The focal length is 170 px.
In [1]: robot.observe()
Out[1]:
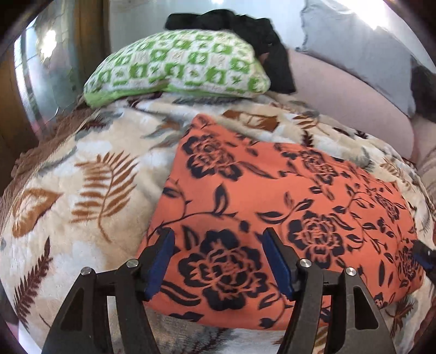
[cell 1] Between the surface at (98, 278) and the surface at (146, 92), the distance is 43 cm.
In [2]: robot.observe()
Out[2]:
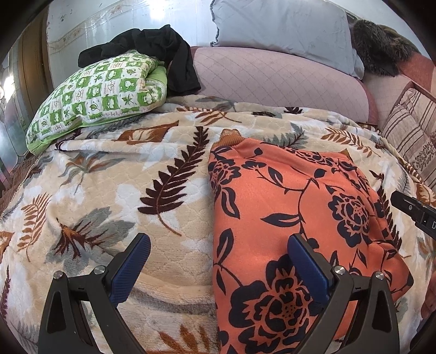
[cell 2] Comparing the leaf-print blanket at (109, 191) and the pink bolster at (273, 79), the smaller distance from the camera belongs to the leaf-print blanket.
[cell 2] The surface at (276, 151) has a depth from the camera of 21 cm.
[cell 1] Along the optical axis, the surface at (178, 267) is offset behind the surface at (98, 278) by 7 cm.
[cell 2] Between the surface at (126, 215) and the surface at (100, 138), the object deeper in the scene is the surface at (100, 138).
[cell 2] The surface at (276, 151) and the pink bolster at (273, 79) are 32 cm apart.
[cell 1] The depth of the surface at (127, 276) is 6 cm.
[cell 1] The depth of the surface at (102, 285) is 6 cm.
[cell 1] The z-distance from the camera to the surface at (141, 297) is 6 cm.
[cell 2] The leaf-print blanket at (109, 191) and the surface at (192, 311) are 21 cm apart.
